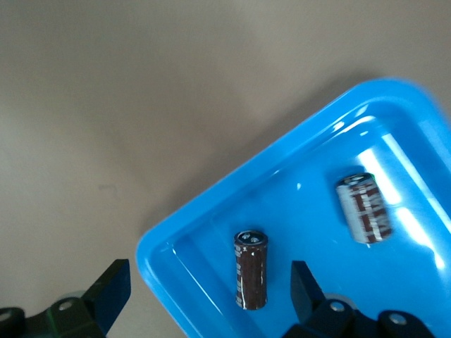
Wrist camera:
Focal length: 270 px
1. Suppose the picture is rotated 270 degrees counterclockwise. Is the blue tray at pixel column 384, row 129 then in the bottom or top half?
bottom
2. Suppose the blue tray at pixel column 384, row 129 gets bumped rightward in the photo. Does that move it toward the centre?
no
